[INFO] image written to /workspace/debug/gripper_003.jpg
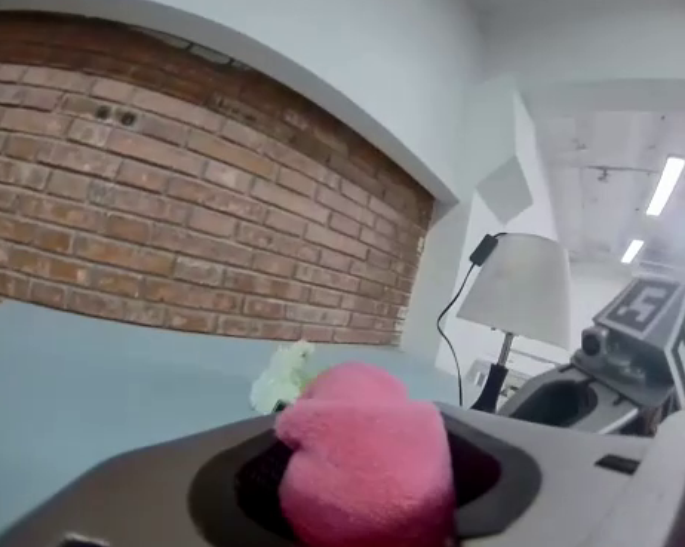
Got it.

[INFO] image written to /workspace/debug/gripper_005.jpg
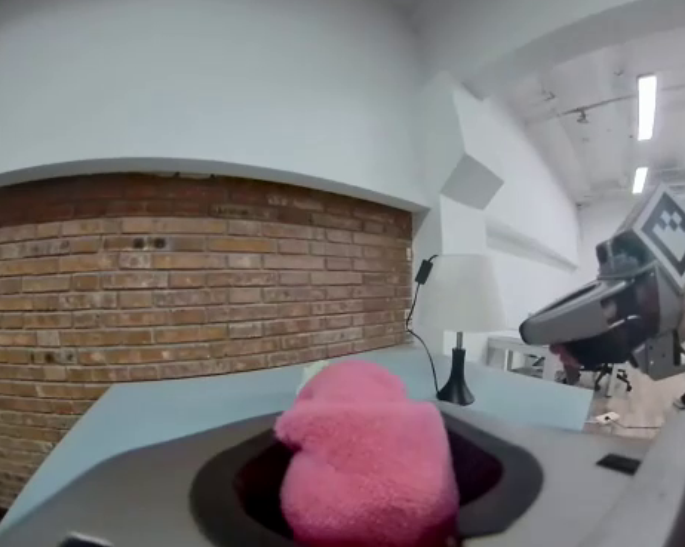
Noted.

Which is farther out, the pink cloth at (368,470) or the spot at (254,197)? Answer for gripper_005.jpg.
Between the pink cloth at (368,470) and the spot at (254,197), the greater distance from the camera belongs to the spot at (254,197).

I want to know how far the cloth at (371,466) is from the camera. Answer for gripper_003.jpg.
The z-distance from the camera to the cloth at (371,466) is 54 mm.

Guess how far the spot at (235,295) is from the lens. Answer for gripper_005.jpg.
The camera is separated from the spot at (235,295) by 700 mm.

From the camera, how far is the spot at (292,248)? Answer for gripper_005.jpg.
The spot at (292,248) is at a depth of 808 mm.

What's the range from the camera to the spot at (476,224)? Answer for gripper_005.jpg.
The picture puts the spot at (476,224) at a depth of 1071 mm.

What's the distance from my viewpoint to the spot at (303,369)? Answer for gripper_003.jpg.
The spot at (303,369) is at a depth of 293 mm.

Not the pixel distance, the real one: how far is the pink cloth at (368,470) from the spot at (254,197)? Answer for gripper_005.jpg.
The estimated distance from the spot at (254,197) to the pink cloth at (368,470) is 832 mm.

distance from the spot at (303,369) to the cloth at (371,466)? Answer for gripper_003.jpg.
In the real scene, the spot at (303,369) and the cloth at (371,466) are separated by 259 mm, point to point.

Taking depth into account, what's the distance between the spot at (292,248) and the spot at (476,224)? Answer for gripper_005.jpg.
The real-world distance between the spot at (292,248) and the spot at (476,224) is approximately 940 mm.

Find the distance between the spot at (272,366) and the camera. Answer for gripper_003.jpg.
The camera's distance to the spot at (272,366) comes out to 260 mm.

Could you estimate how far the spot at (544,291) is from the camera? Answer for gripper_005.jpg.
The camera sees the spot at (544,291) at a depth of 2008 mm.

